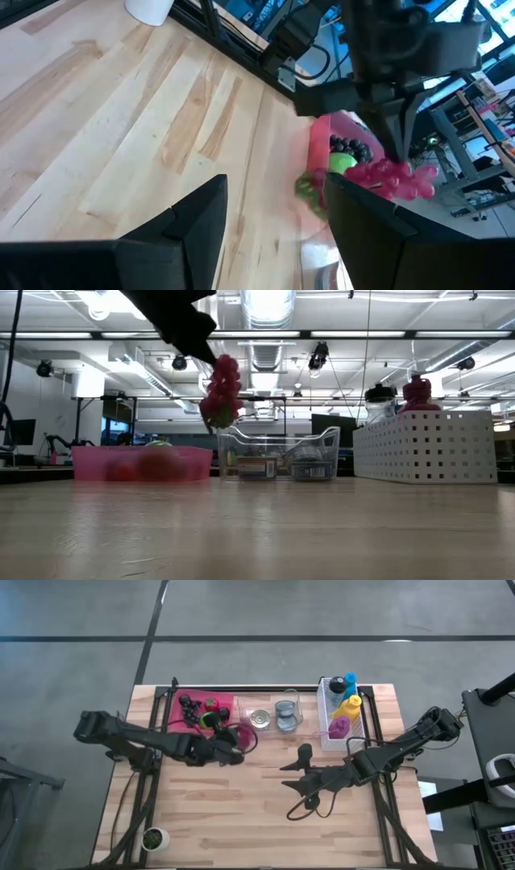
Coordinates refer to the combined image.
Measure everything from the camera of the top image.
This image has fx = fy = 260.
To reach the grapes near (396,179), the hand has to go right.
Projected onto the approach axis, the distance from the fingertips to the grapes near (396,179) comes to 14.1 centimetres.
